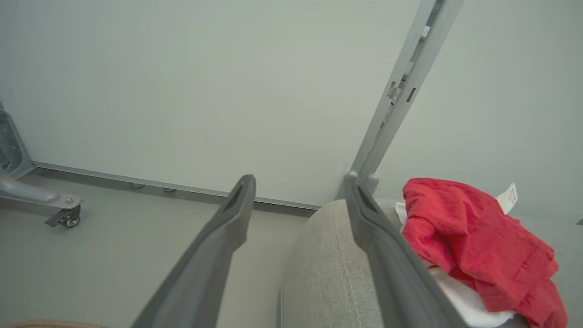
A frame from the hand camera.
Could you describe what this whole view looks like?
Two dark gripper fingers reach into view from the bottom, in front of pale panels with a metal frame. A rounded grey, fabric-covered object sits near the centre, with red and white cloth to its right. A grey floor and a caster wheel are visible on the left.

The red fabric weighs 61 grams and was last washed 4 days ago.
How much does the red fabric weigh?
The red fabric weighs 61 grams.

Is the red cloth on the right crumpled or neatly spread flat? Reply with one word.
Crumpled

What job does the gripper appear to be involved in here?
Possibly picking up or handling cloth

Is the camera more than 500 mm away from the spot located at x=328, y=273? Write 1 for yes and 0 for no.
0

